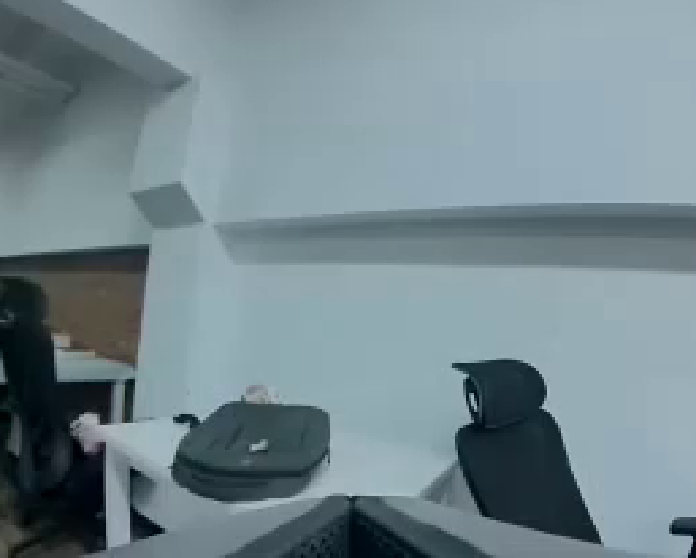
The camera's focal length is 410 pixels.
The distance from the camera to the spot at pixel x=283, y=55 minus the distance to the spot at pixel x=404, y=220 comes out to 0.26 meters.
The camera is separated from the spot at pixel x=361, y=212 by 1.37 meters.
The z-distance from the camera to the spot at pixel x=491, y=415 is 0.82 meters.
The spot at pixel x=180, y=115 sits 1.65 meters from the camera.
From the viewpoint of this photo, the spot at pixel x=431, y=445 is 1.27 meters away.
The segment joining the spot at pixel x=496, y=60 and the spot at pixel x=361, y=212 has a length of 0.67 meters.
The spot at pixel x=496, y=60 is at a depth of 1.20 meters.
